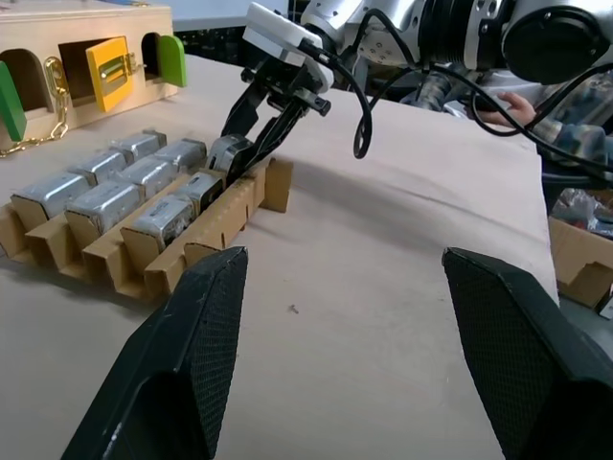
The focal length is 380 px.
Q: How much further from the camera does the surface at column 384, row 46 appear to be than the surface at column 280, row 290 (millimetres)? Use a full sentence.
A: The additional distance from the camera to the surface at column 384, row 46, beyond the surface at column 280, row 290, is 65mm.
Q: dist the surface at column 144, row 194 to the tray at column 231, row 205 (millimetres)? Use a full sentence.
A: Between the surface at column 144, row 194 and the tray at column 231, row 205, the distance is 64mm.
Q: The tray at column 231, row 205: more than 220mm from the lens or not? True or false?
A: true
